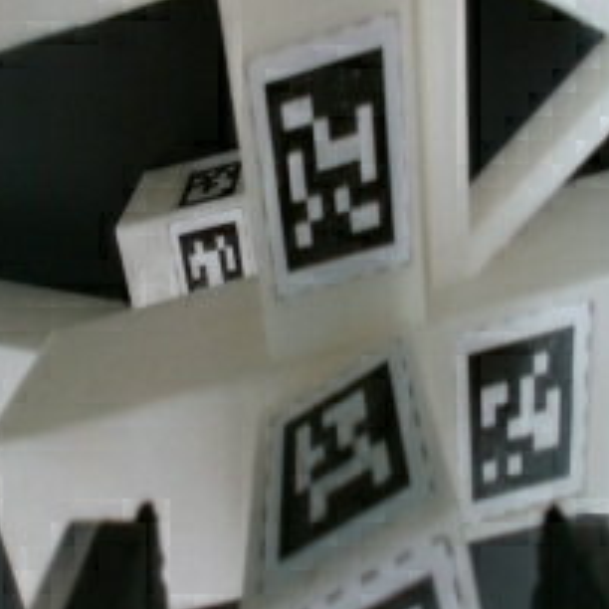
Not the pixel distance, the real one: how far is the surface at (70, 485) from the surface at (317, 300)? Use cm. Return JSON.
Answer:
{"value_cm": 5.6}
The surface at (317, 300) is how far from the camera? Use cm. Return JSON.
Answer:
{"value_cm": 9.0}
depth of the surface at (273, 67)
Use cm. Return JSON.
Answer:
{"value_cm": 8.1}
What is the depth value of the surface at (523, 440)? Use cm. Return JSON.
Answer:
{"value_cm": 9.5}
